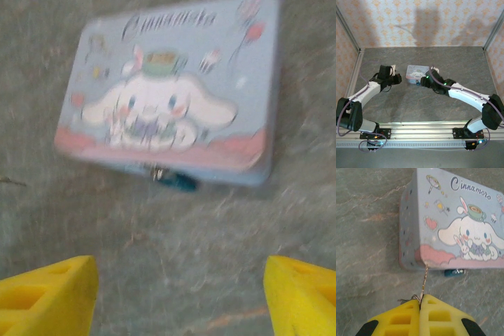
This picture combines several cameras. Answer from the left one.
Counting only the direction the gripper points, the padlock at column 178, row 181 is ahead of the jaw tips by 144 millimetres.
